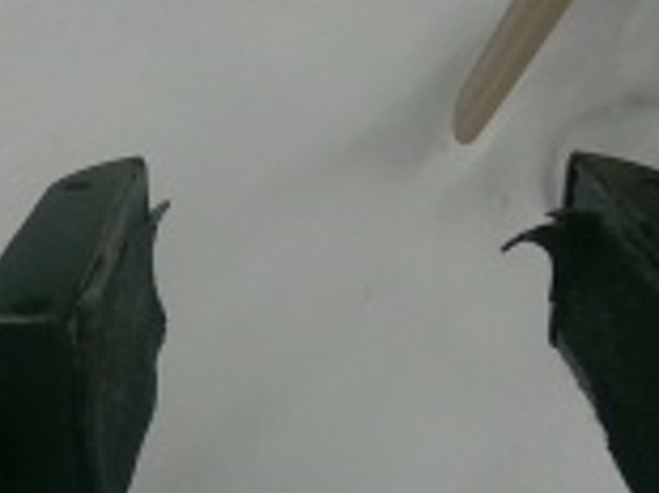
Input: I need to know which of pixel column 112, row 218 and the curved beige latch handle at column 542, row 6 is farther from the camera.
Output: The curved beige latch handle at column 542, row 6.
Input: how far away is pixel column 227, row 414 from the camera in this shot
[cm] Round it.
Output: 21 cm.
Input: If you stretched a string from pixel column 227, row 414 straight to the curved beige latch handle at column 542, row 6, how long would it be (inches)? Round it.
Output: 5 in.
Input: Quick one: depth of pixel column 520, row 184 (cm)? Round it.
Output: 26 cm.
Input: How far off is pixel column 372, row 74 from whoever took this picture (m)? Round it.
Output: 0.27 m.
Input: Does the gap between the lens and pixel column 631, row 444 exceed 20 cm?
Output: No.
